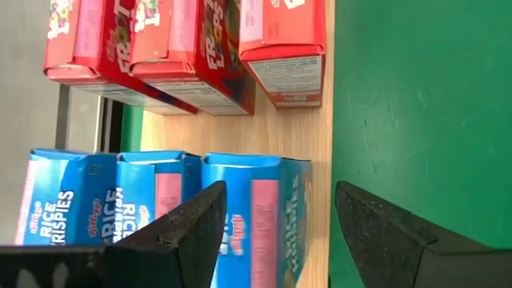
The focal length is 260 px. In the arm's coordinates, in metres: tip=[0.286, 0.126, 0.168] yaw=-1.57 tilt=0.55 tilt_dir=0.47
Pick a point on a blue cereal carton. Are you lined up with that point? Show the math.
Blue cereal carton: at (70, 181)
Going straight down, the gripper lands at: (286, 190)
Error right in the picture ≈ -0.118 m
Error up in the picture ≈ 0.005 m
Picture right, in the arm's axes = (cos(yaw), sin(yaw)) = (cos(-1.57), sin(-1.57)) = (0.001, -1.000)
Picture up, in the arm's axes = (-sin(yaw), cos(yaw)) = (1.000, 0.001)
Move = error right · picture right + error up · picture up = -0.118 · (0.001, -1.000) + 0.005 · (1.000, 0.001) = (0.005, 0.118) m
Target = tip + move = (0.286, 0.126) + (0.005, 0.118) = (0.291, 0.244) m
Distance to move = √(0.005² + 0.118²) = 0.118 m
Lined up (within 0.02 m)? 0.118 ≥ 0.02, so no
